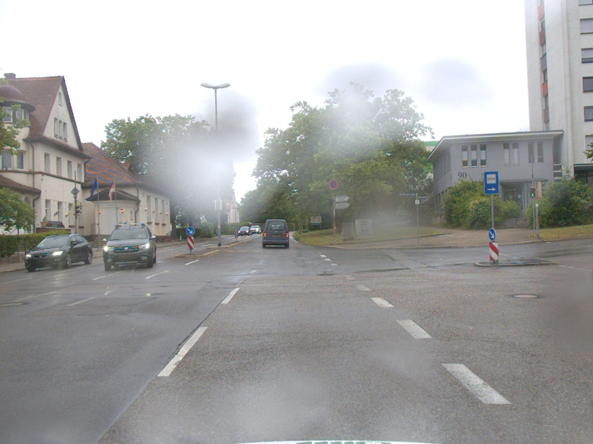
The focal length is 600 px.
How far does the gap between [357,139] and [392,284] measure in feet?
111

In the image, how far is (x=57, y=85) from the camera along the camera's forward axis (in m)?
51.0

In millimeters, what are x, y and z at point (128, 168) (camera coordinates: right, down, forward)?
(-17093, -5182, 61659)

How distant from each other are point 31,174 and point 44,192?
5.17ft

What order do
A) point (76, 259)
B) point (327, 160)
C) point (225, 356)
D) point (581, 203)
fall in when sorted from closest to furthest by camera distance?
1. point (225, 356)
2. point (76, 259)
3. point (581, 203)
4. point (327, 160)

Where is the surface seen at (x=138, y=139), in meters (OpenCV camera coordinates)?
(-17.61, -8.83, 67.59)

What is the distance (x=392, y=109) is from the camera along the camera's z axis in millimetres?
75555

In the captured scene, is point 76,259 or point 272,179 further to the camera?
point 272,179

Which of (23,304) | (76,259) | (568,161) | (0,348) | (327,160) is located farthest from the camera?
(568,161)

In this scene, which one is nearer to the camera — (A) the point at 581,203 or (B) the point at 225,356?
(B) the point at 225,356

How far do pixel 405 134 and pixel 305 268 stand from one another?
5809 centimetres

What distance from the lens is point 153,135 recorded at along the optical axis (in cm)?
7137

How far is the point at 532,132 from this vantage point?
6761cm

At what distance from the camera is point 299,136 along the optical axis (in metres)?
58.4

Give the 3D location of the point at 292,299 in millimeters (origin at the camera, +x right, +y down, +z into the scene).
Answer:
(-98, 1580, 12846)

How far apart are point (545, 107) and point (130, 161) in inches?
1818

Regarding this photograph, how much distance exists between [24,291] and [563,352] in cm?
1506

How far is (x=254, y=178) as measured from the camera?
2561 inches

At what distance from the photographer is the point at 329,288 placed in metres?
14.8

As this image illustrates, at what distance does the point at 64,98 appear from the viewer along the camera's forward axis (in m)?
52.1

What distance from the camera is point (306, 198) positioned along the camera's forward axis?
5787 cm

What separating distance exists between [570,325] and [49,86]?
50.8 meters

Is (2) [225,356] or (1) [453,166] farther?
(1) [453,166]
